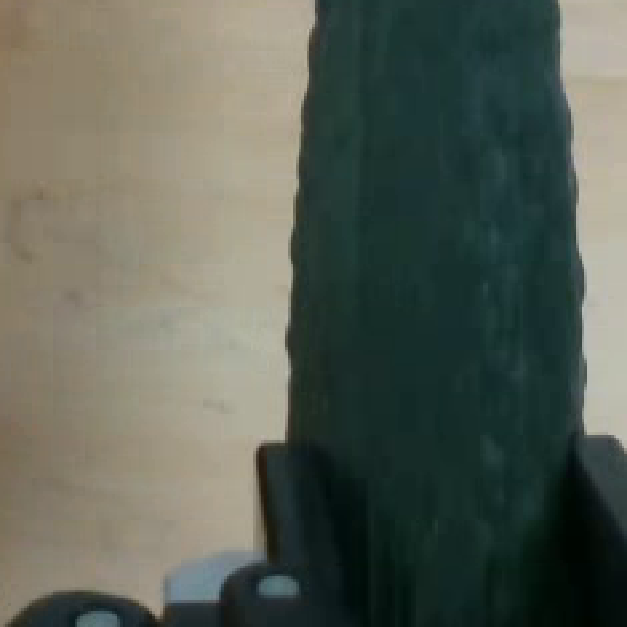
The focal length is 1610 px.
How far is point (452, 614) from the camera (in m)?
0.173
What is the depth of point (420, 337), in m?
0.184
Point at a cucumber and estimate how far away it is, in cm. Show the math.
Pixel: (438, 276)
Edge pixels: (293, 249), (573, 239)
Apparent size = sqrt((573 - 293)^2 + (249 - 239)^2) = 280 px
Real size ≈ 3.4 cm
Distance = focal length * real size / apparent size = 1610 * 3.4 / 280 = 19.6 cm
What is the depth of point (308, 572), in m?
0.151
